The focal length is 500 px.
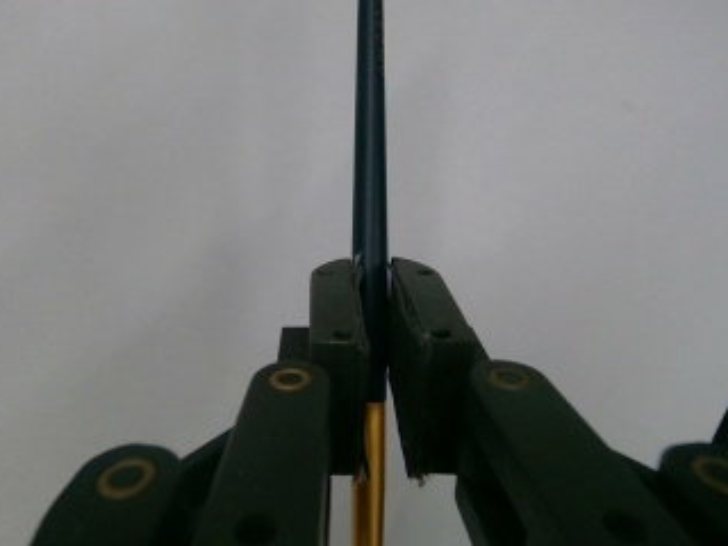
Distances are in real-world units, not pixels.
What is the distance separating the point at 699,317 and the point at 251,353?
14.0cm

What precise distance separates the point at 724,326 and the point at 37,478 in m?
0.211

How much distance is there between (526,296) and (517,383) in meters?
0.093

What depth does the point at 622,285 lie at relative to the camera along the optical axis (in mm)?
164

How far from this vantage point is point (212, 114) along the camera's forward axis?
0.541 ft

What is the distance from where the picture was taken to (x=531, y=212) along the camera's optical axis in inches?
6.58

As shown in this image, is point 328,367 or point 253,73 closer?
point 328,367

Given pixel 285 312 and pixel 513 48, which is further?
pixel 513 48

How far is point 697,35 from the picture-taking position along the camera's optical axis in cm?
19.0

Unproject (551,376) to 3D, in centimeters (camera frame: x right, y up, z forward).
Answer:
(5.6, -3.1, 15.4)

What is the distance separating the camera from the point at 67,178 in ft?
0.506

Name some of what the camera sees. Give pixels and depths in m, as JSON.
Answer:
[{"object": "thin dark pen", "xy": [369, 137], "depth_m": 0.096}]

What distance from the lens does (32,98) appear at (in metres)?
0.160

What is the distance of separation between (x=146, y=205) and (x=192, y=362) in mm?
53

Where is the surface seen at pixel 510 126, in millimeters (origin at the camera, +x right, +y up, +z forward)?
(50, 50, 174)

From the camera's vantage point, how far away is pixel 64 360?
140mm

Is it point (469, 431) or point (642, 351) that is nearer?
point (469, 431)

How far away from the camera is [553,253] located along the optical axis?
16.4 centimetres
